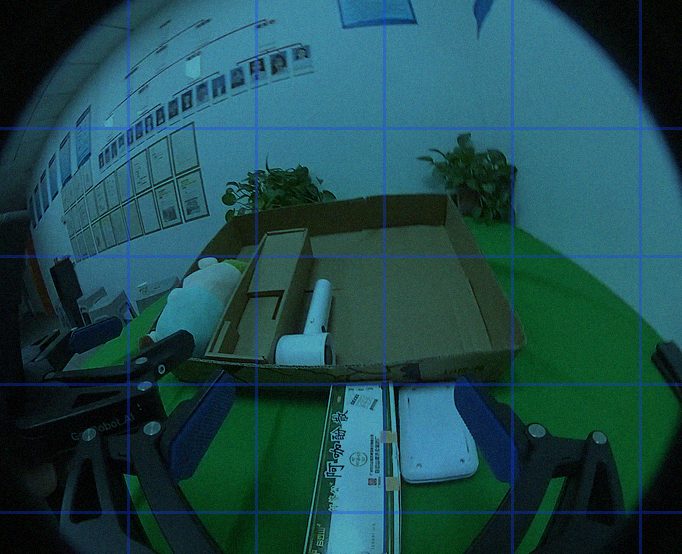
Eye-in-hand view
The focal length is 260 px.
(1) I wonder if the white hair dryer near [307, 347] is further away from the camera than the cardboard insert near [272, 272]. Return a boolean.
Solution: False
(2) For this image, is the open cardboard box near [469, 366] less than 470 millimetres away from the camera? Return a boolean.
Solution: True
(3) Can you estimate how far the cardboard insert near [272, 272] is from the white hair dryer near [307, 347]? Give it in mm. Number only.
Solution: 161
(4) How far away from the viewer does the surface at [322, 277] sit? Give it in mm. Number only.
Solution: 430
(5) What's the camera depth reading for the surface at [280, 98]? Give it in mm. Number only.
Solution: 1067
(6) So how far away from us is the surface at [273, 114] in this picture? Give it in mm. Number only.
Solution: 1116
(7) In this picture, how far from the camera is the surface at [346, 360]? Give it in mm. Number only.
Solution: 305
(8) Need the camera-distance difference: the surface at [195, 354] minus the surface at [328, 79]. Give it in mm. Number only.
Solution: -727
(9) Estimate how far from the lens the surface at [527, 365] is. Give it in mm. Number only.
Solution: 257
